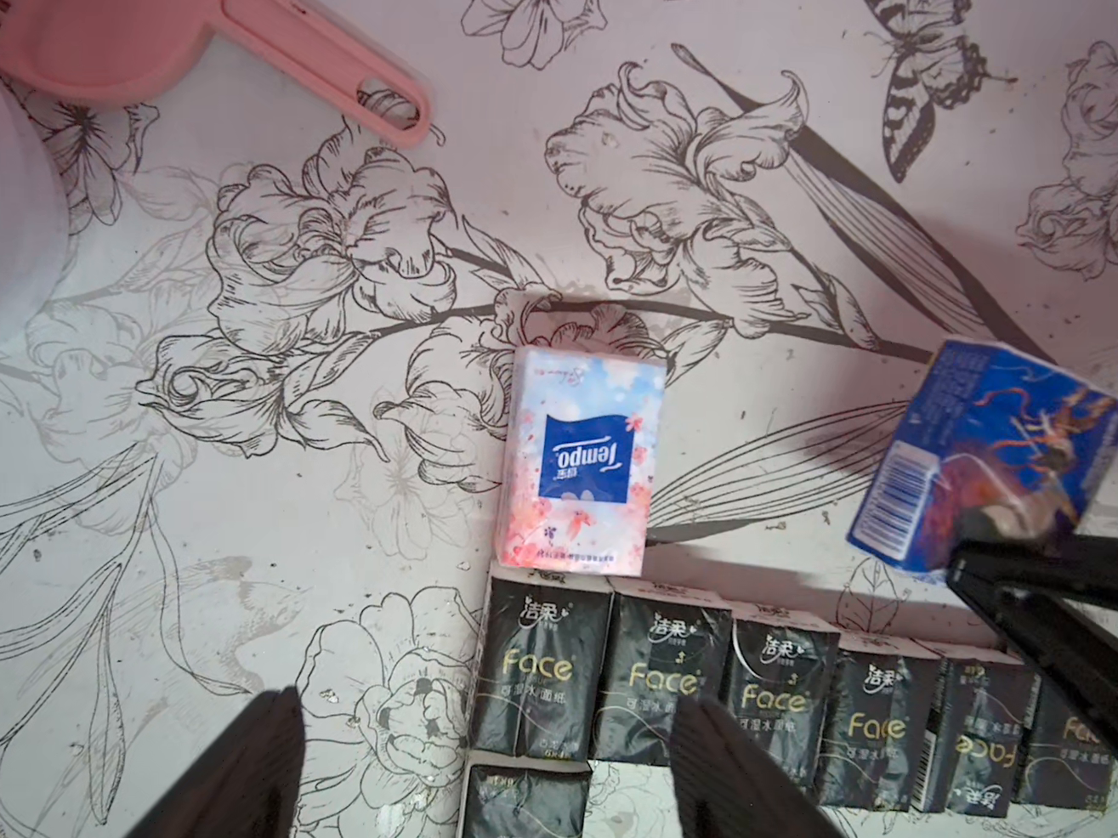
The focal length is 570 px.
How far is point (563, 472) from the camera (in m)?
0.202
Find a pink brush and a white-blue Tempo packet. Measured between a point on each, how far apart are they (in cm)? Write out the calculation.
Pink brush: at (160, 10), depth: about 19.5 cm
White-blue Tempo packet: at (578, 467), depth: about 20.3 cm
Difference in the image plane: about 20.5 cm
Depth difference = 20.3 - 19.5 = 0.8 cm
Distance = sqrt(difference in the image plane^2 + depth difference^2) = sqrt(20.5^2 + 0.8^2) = 20.5 cm
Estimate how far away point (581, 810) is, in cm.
21.9
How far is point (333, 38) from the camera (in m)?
0.204
